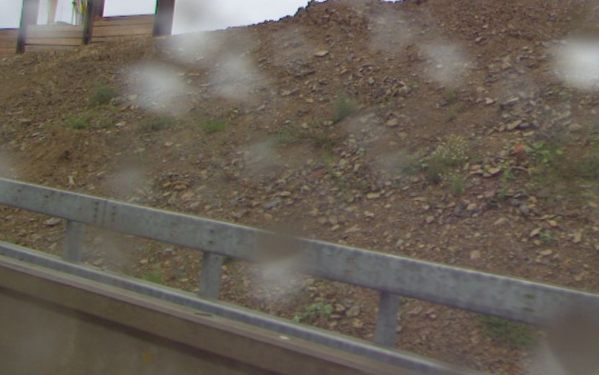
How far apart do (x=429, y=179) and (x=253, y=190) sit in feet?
7.80

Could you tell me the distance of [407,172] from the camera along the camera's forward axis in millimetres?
9349

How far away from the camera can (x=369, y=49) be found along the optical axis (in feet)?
43.9

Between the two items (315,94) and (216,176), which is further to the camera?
(315,94)

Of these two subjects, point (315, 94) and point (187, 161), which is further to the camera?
point (315, 94)

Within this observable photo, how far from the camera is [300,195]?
31.5ft

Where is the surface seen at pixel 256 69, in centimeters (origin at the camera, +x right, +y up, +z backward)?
(-74, 206, -1397)

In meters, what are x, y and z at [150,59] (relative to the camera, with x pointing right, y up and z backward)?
(-2.94, 2.51, -16.02)

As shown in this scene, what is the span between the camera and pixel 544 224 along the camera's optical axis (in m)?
7.47

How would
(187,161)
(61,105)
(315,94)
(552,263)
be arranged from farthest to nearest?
(61,105), (315,94), (187,161), (552,263)

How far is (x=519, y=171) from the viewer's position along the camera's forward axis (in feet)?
28.1

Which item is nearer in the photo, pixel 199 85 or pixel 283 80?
pixel 283 80

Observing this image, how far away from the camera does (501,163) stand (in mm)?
8251

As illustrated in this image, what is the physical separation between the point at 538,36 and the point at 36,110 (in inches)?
371

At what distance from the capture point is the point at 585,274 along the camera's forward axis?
6586 mm

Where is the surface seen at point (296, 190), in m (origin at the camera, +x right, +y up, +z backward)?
(-0.01, -0.03, -9.68)

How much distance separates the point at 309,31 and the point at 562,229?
855 centimetres

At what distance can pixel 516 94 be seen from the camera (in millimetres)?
10344

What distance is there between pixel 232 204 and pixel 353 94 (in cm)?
314

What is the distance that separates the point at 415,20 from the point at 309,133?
444cm

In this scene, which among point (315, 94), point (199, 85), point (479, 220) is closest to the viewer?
point (479, 220)

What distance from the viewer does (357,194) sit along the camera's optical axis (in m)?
9.23

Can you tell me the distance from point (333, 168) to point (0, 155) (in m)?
6.74
